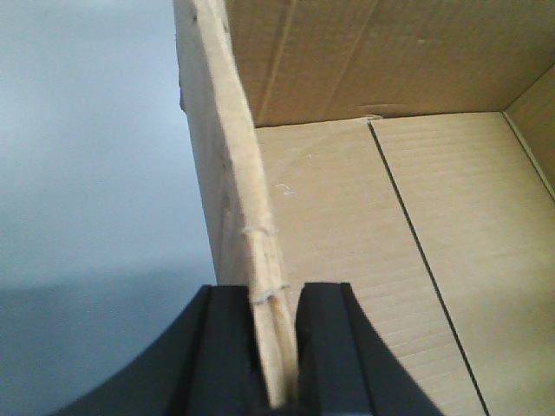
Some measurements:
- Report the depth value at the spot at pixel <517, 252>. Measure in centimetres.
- Looks like 34.0 cm.
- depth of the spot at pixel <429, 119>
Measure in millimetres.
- Close to 372 mm.
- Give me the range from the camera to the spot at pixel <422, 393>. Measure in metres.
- 0.071 m from the camera.
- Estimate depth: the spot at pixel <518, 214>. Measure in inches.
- Close to 14.1 in.
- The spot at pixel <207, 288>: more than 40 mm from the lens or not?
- Yes.
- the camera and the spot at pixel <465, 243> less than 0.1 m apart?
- No.
